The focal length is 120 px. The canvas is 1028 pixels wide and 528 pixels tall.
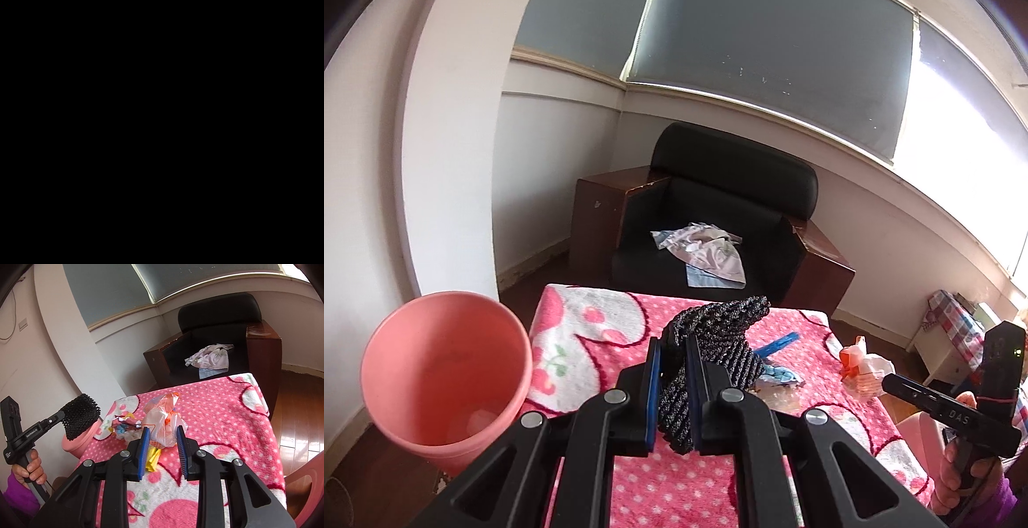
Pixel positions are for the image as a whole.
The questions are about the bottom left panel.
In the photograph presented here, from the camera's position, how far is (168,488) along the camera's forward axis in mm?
177

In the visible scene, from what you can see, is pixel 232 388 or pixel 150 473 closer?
pixel 150 473

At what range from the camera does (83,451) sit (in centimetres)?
34.8

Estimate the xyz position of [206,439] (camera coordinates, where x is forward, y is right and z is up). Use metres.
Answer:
(0.230, 0.088, -0.085)

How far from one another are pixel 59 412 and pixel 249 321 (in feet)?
3.98

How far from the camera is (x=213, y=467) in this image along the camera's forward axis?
0.205 ft

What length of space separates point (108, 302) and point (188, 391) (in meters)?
1.25

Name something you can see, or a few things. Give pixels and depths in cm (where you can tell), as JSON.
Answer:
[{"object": "crumpled clear-and-orange plastic bag", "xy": [164, 420]}, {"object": "net", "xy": [80, 419]}, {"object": "blanket", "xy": [223, 418], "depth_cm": 25.1}, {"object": "yellow wrapper", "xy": [153, 458], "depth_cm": 22.3}, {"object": "bin", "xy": [81, 442], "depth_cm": 33.5}]

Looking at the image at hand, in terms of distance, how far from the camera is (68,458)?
76.9cm

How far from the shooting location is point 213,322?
0.89 m

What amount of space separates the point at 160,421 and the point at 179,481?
131 millimetres

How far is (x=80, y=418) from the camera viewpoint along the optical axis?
0.21m

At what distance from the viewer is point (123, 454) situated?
76 mm

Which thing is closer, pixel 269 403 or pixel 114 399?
pixel 269 403

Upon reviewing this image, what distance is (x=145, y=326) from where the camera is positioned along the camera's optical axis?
1267 mm

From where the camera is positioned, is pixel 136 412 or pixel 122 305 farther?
pixel 122 305

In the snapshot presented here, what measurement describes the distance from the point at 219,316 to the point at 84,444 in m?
1.24

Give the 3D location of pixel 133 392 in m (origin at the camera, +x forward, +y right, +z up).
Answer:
(1.317, -0.321, 0.058)
